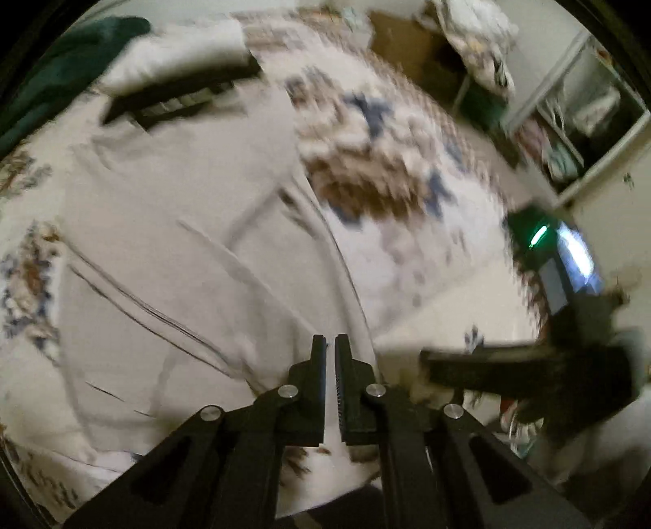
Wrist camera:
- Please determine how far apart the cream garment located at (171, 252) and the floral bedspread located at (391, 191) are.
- 22.9 centimeters
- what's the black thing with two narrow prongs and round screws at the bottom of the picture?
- it's a gripper with two jaws.
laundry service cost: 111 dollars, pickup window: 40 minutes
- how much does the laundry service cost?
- the laundry service costs 111 dollars.
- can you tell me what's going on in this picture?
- a black gripper is pointed at a pale garment spread out on a flowery bed, with folded clothes at the top left, another dark device on the right and open shelves in the background.
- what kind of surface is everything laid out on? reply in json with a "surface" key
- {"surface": "bed with a floral cover"}
